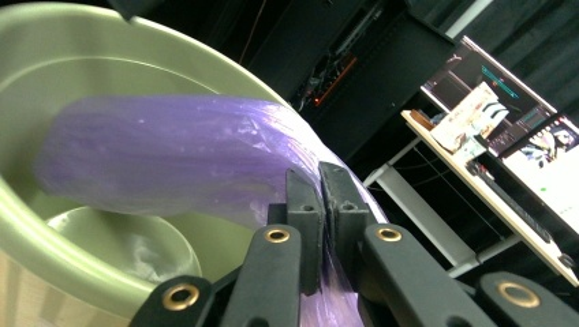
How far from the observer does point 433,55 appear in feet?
5.044

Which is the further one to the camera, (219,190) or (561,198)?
(561,198)

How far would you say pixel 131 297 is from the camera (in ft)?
0.243

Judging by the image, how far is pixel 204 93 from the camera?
0.856 ft

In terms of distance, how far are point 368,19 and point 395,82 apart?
512 mm

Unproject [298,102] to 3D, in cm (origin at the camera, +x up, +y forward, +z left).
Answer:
(40.8, 199.1, -6.4)

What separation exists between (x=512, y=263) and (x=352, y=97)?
1.401 m

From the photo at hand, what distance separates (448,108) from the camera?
1.655 m

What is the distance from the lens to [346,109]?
1.897 meters

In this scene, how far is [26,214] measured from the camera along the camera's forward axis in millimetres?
70

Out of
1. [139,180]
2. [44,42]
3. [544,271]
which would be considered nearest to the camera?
[139,180]

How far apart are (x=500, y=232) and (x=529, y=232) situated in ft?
1.517

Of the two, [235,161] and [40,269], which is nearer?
[40,269]

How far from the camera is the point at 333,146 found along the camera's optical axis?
190.3 centimetres

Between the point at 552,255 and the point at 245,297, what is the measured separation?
5.642ft

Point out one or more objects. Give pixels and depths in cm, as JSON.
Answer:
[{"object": "purple plastic bag", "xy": [176, 160], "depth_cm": 12.1}]

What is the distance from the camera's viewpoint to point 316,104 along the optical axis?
2.107m

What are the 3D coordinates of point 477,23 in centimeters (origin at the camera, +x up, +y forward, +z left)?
(83.1, 174.4, -111.6)
